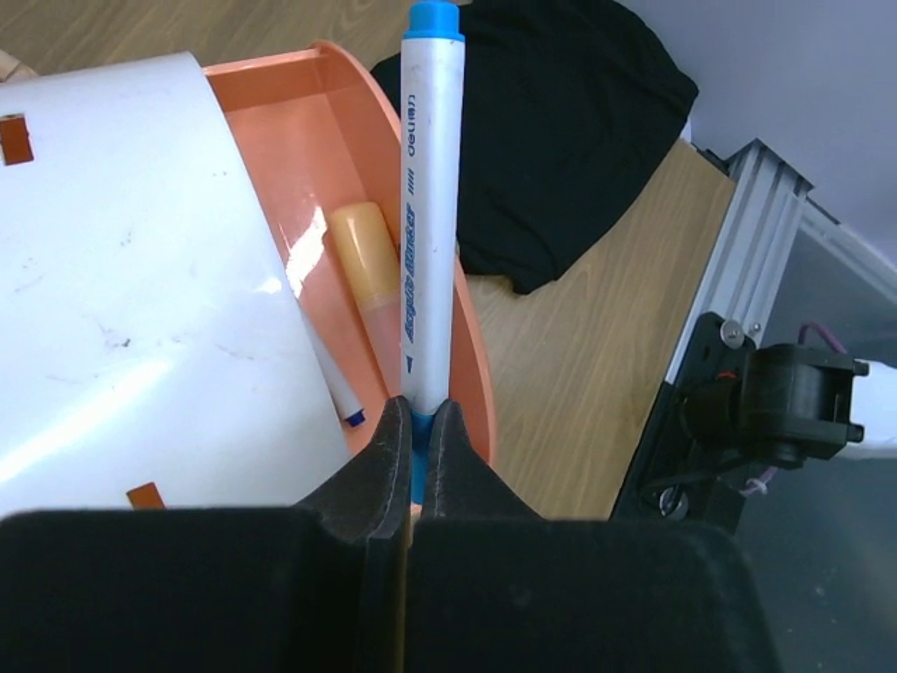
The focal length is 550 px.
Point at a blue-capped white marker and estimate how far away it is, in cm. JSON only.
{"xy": [435, 41], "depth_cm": 10.5}
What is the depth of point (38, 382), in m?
0.138
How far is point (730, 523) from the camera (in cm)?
51.2
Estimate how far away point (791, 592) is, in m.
0.525
